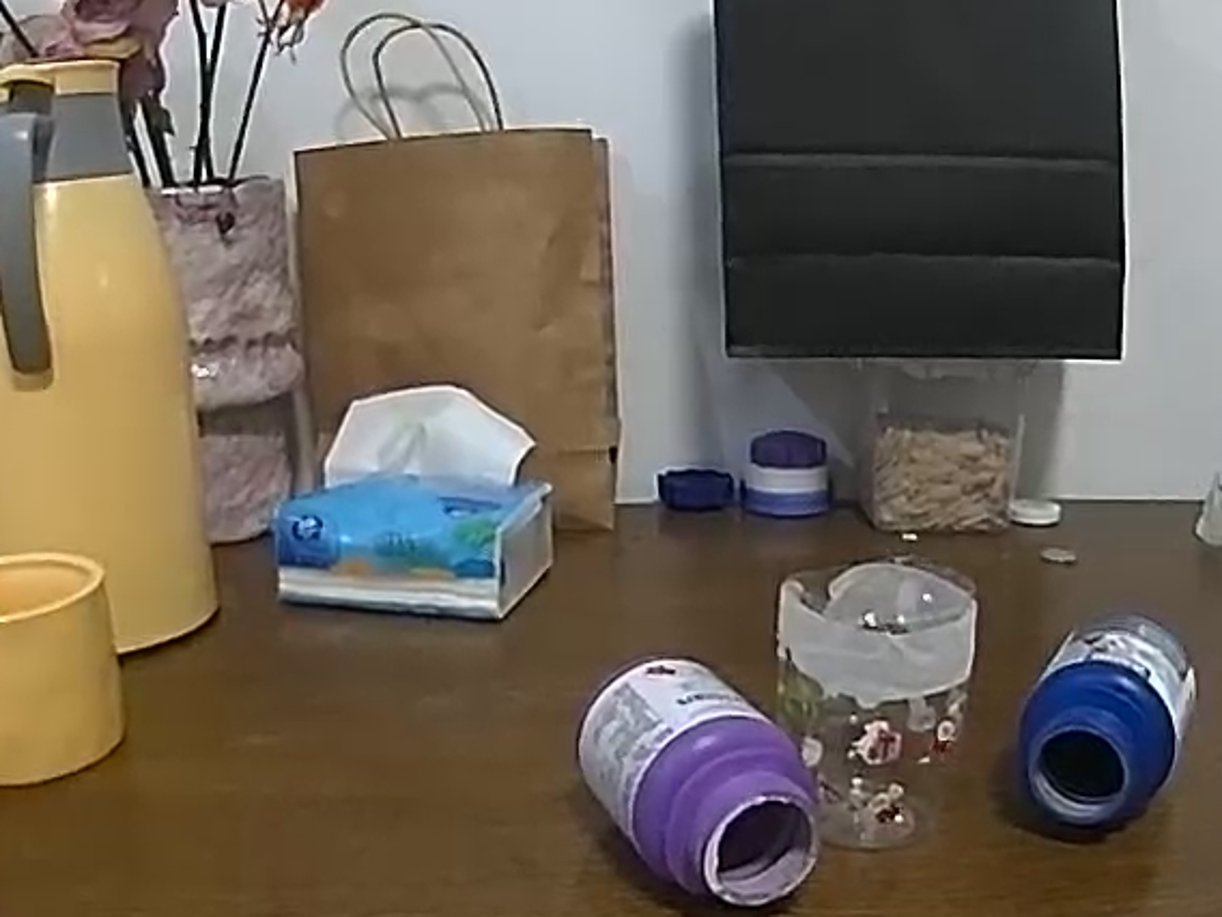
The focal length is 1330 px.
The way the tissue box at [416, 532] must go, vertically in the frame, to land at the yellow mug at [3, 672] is down.
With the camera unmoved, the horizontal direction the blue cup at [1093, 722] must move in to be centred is left.
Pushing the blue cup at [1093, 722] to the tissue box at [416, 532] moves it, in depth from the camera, farther
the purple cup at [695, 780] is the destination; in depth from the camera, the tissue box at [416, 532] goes closer
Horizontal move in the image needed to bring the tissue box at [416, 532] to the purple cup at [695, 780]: right.
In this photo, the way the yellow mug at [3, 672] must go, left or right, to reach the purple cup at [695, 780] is right.
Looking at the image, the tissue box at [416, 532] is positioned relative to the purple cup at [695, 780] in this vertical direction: up.
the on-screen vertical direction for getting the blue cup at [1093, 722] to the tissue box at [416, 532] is up
